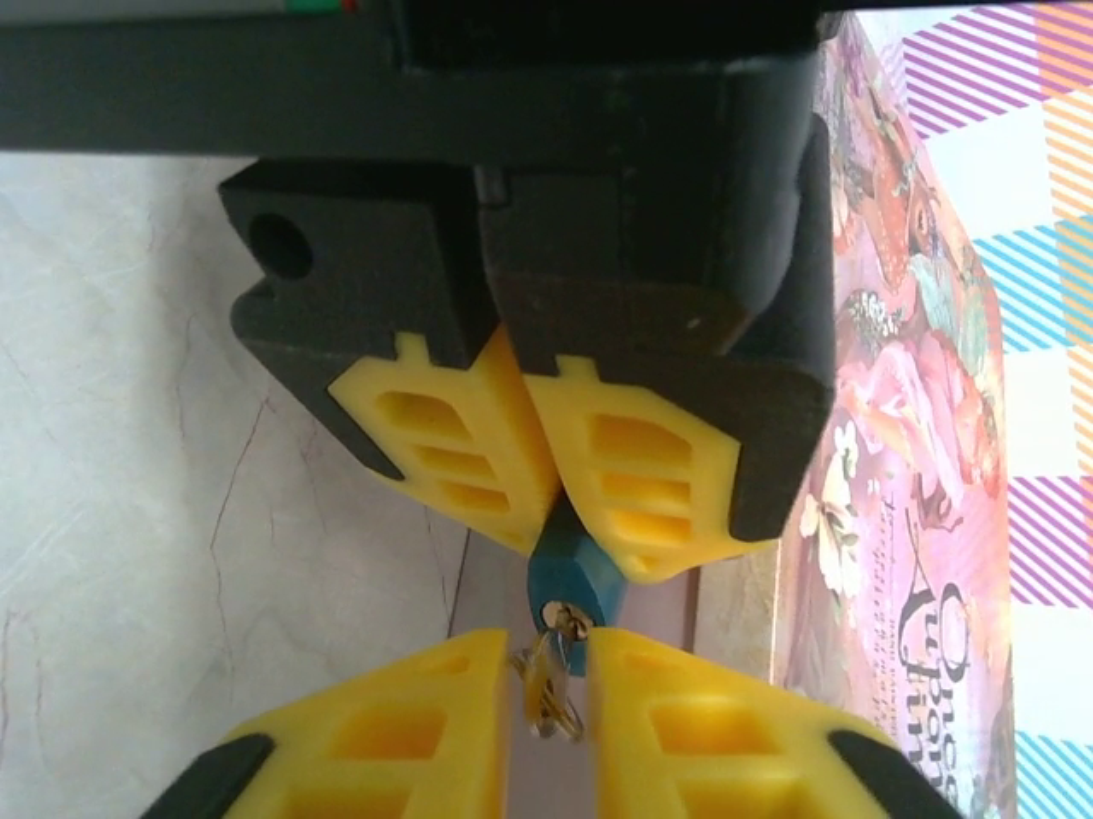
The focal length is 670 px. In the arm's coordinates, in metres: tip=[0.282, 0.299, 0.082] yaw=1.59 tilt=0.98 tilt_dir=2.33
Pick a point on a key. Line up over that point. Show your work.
Key: pixel (547, 688)
Spot straight below the gripper: (309, 615)
Error right in the picture ≈ 0.004 m
Error up in the picture ≈ -0.005 m
Picture right, in the arm's axes = (cos(yaw), sin(yaw)) = (cos(1.59), sin(1.59)) = (-0.019, 1.000)
Picture up, in the arm's axes = (-sin(yaw), cos(yaw)) = (-1.000, -0.019)
Move = error right · picture right + error up · picture up = 0.004 · (-0.019, 1.000) + (-0.005) · (-1.000, -0.019) = (0.005, 0.004) m
Target = tip + move = (0.282, 0.299) + (0.005, 0.004) = (0.287, 0.303) m
Length of the move = √(0.005² + 0.004²) = 0.006 m
Already lined up (within 0.02 m)? 0.006 < 0.02, so yes
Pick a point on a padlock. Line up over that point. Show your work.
Padlock: pixel (566, 580)
Spot straight below the gripper: (309, 615)
Error right in the picture ≈ 0.002 m
Error up in the picture ≈ 0.011 m
Picture right, in the arm's axes = (cos(yaw), sin(yaw)) = (cos(1.59), sin(1.59)) = (-0.019, 1.000)
Picture up, in the arm's axes = (-sin(yaw), cos(yaw)) = (-1.000, -0.019)
Move = error right · picture right + error up · picture up = 0.002 · (-0.019, 1.000) + 0.011 · (-1.000, -0.019) = (-0.011, 0.002) m
Target = tip + move = (0.282, 0.299) + (-0.011, 0.002) = (0.271, 0.301) m
Length of the move = √((-0.011)² + 0.002²) = 0.011 m
Already lined up (within 0.02 m)? 0.011 < 0.02, so yes
